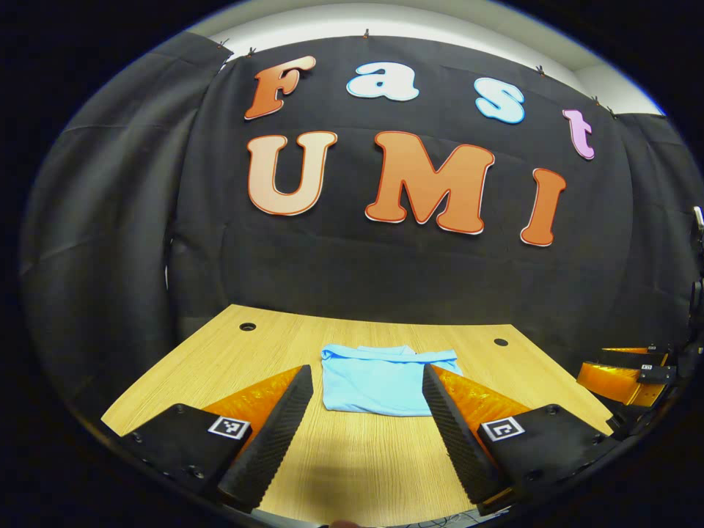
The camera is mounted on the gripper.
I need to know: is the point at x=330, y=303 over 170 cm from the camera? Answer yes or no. no
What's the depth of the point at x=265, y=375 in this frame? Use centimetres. 47.3 cm
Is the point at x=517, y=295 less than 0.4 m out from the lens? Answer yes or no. no
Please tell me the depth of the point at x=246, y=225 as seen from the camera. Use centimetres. 73.2 cm
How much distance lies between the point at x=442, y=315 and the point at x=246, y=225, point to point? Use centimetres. 77.6 cm
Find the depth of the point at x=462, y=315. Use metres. 0.773 m
